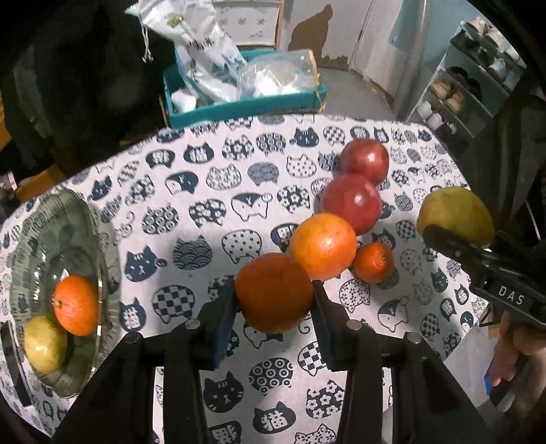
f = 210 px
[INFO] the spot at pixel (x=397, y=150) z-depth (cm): 32
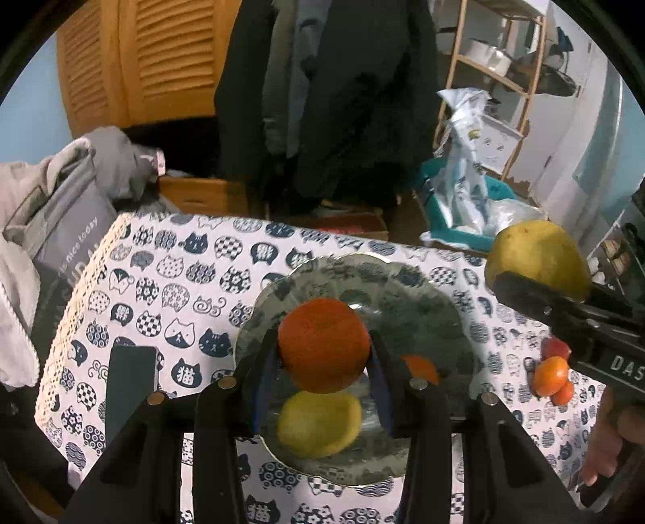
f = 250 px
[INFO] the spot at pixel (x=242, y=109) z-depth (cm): 40
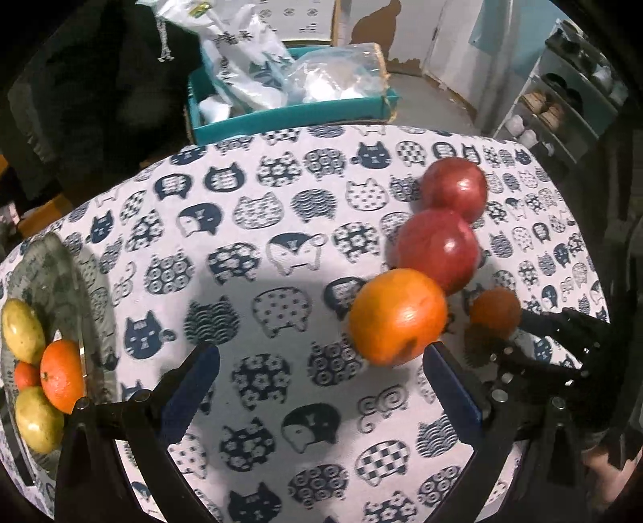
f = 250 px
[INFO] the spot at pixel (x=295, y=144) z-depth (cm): 22
